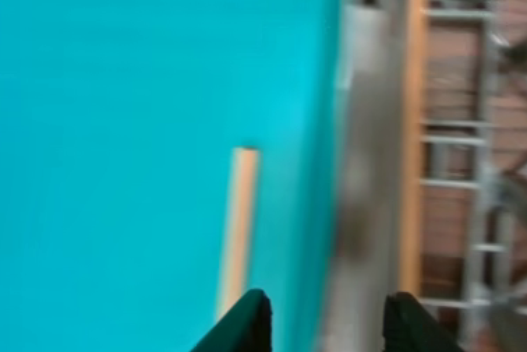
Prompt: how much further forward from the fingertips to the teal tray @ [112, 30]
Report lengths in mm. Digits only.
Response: 162

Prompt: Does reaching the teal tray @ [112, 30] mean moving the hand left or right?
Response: left

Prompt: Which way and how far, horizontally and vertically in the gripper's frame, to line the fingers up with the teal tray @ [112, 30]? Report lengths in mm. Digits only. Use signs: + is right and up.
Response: (-110, 31)

